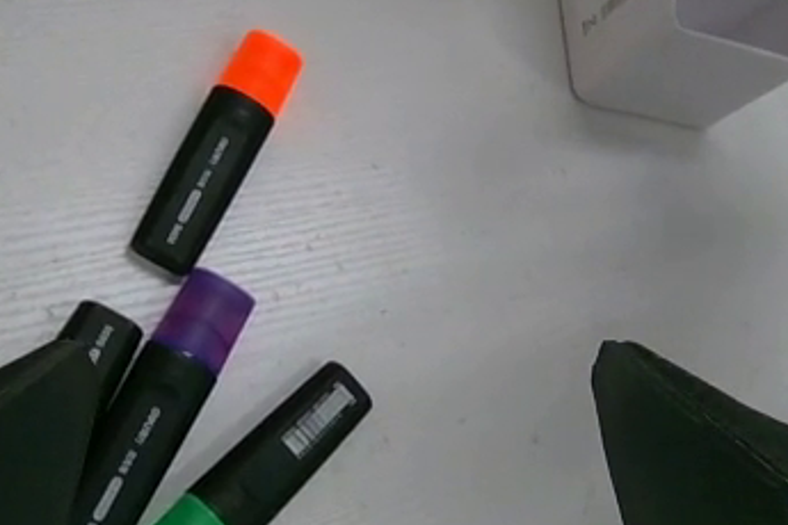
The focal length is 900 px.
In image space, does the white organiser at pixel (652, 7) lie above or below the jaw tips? Above.
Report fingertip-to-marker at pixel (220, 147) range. ~199 mm.
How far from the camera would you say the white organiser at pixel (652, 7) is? ~391 mm.
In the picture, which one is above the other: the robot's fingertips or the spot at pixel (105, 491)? The robot's fingertips.
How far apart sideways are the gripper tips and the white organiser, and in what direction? 128 mm to the right.
